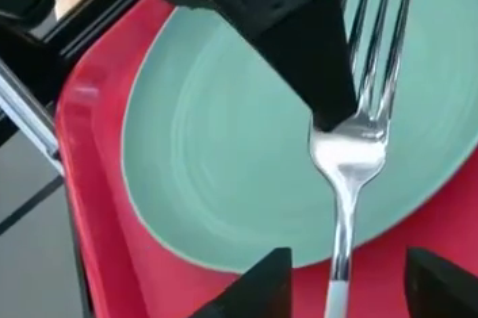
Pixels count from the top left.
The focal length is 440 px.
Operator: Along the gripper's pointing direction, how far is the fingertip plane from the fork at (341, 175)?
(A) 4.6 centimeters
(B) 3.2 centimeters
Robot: (B)
